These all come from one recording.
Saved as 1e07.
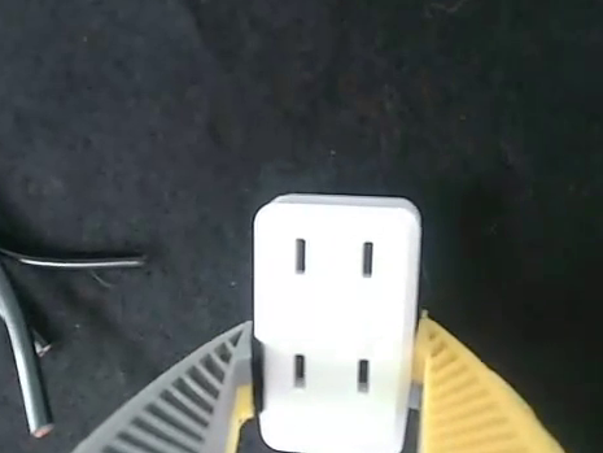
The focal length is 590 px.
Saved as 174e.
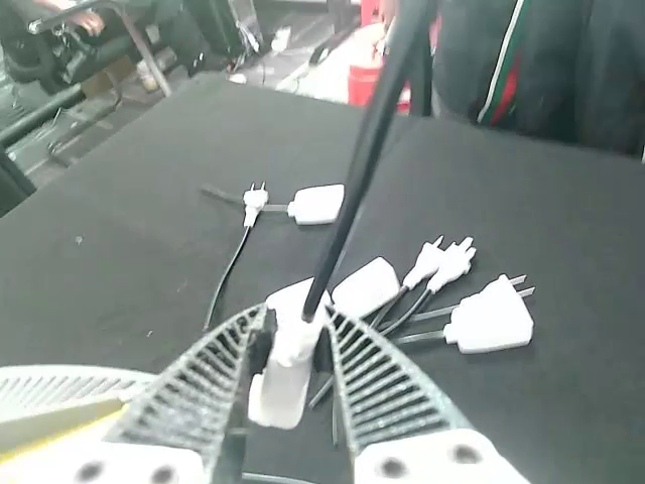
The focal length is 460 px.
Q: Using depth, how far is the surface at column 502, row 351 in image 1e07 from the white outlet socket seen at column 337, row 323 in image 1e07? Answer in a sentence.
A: The actual distance between the surface at column 502, row 351 in image 1e07 and the white outlet socket seen at column 337, row 323 in image 1e07 is close to 4.3 centimeters.
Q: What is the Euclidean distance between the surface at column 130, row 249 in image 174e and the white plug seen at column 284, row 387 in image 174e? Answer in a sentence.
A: Measured in 3D, the distance from the surface at column 130, row 249 in image 174e to the white plug seen at column 284, row 387 in image 174e is 39.0 centimeters.
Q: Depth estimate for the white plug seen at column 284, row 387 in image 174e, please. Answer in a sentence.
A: Relative to the camera, the white plug seen at column 284, row 387 in image 174e sits at a depth of 11.9 centimeters.
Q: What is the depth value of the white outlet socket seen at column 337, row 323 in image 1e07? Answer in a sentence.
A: The depth of the white outlet socket seen at column 337, row 323 in image 1e07 is 11.0 centimeters.
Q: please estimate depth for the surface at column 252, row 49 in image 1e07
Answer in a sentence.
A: The distance from the camera to the surface at column 252, row 49 in image 1e07 comes out to 13.5 centimeters.
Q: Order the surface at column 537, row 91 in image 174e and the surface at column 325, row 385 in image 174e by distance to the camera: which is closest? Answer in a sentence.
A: Looking at the surface at column 537, row 91 in image 174e and the surface at column 325, row 385 in image 174e, the camera sits closer to the surface at column 325, row 385 in image 174e.
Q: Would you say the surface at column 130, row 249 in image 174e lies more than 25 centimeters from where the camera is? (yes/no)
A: yes
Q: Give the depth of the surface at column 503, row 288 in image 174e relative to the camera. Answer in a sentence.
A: The z-distance from the camera to the surface at column 503, row 288 in image 174e is 32.7 centimeters.
